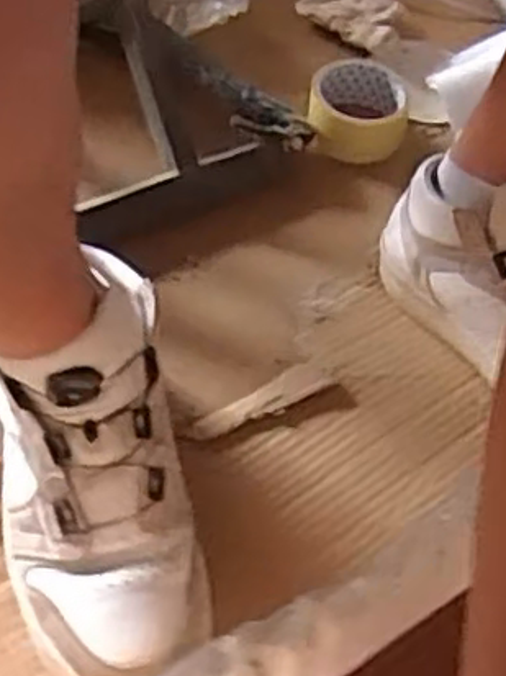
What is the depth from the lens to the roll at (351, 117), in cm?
86.7
